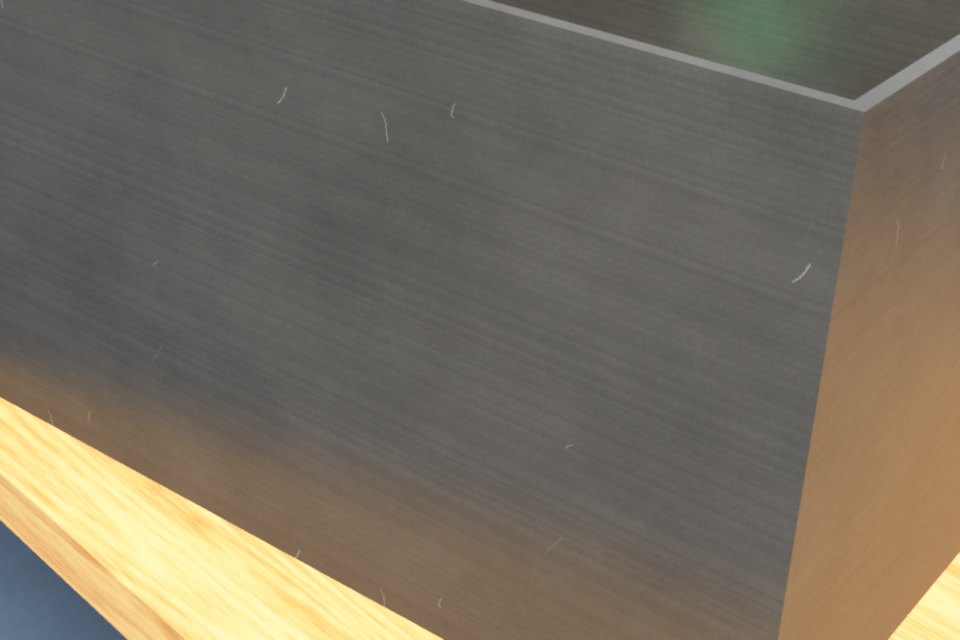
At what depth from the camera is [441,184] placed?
1.466 ft

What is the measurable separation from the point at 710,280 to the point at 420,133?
0.317ft

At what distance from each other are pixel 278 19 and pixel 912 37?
312 millimetres

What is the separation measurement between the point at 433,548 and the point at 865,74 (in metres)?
0.305

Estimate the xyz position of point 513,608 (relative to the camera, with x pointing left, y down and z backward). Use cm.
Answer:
(-1.1, 9.1, -49.8)

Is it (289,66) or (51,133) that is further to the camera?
(51,133)

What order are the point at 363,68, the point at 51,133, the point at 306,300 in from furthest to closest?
the point at 51,133
the point at 306,300
the point at 363,68

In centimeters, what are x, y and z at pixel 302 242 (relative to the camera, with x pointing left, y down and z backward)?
(5.6, -2.4, -49.3)

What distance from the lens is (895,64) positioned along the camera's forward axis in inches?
26.31

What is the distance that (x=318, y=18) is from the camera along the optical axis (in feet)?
1.482

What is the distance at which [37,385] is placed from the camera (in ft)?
2.045

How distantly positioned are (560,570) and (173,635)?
141 millimetres

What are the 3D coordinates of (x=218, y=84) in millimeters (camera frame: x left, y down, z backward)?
(81, -73, -489)

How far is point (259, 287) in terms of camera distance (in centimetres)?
51.5

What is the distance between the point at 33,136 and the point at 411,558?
0.664 feet

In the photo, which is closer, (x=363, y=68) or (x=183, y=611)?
(x=363, y=68)

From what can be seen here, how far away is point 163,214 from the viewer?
531 mm

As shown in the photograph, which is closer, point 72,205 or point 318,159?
point 318,159

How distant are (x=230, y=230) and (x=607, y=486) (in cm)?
15.3

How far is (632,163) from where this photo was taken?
403 millimetres

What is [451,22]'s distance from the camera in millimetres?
422

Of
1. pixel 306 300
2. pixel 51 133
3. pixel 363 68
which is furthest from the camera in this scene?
pixel 51 133

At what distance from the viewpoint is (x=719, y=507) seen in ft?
1.407
